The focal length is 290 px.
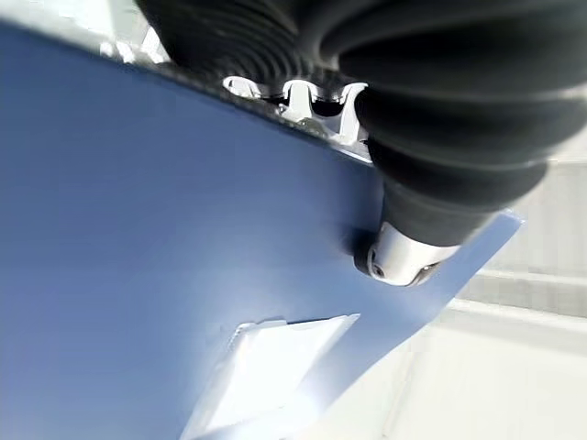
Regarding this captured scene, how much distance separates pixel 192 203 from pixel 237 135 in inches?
0.98

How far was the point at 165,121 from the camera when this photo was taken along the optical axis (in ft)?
0.227

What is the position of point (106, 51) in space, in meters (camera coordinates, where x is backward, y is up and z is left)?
(-0.044, 0.029, 0.030)

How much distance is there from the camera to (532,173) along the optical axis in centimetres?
5.2

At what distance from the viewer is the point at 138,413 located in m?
0.142

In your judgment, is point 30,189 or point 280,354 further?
point 280,354

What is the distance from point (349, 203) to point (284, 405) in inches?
6.79

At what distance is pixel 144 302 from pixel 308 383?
142 mm

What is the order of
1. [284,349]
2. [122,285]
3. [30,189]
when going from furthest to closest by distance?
[284,349]
[122,285]
[30,189]

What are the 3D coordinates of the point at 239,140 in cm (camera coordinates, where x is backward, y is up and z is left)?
(-7.5, 2.5, 1.6)

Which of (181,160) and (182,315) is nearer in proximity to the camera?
(181,160)

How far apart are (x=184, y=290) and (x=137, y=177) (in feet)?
0.145

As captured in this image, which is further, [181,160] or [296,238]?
[296,238]

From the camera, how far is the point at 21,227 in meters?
0.068

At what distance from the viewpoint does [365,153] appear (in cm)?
8.8

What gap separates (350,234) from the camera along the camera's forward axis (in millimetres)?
112

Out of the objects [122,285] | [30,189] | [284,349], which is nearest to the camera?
[30,189]

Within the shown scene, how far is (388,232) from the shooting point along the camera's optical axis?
0.284 feet

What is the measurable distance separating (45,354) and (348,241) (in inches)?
4.36

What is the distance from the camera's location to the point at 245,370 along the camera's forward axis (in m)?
0.154

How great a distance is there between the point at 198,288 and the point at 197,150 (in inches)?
2.03

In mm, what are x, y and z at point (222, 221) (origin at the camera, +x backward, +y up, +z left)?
(-91, 5, 25)

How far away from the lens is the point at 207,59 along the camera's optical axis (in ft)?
0.242
